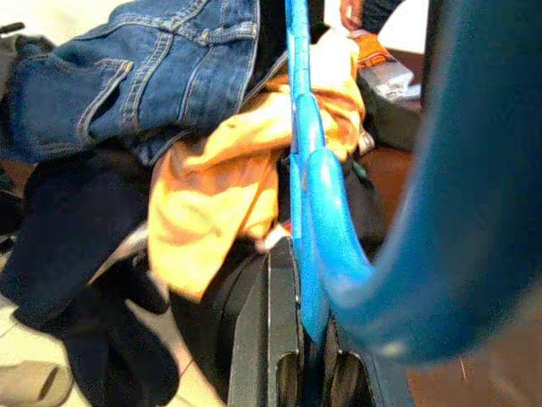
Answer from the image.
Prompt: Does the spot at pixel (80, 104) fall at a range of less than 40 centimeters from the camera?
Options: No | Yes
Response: Yes

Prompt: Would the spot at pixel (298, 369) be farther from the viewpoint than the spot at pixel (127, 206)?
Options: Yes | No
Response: No

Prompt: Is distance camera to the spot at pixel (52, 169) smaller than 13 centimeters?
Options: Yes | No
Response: No

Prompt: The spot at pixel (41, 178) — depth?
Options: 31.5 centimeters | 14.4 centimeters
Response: 31.5 centimeters

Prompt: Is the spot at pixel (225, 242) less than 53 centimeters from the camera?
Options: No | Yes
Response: Yes

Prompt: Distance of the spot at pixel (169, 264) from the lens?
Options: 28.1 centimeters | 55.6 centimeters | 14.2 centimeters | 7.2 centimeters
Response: 28.1 centimeters

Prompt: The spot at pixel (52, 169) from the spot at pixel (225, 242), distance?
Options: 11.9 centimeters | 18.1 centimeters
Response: 18.1 centimeters

